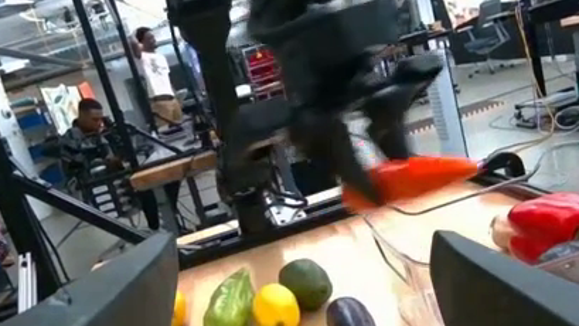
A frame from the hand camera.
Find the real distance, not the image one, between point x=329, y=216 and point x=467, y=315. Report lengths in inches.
around 27.1 in

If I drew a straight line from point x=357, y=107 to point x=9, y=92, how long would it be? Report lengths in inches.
around 202.0 in

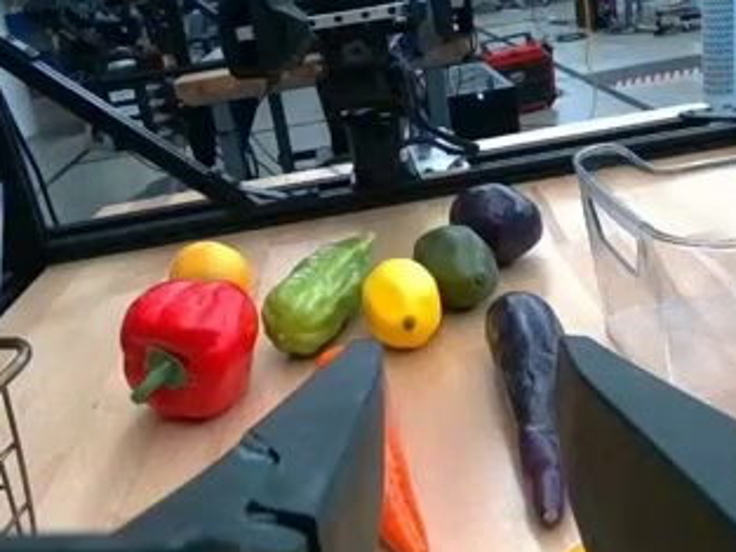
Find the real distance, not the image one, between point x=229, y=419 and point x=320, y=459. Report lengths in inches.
around 15.3 in

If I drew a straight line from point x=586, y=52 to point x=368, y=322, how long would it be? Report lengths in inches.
around 173.1 in

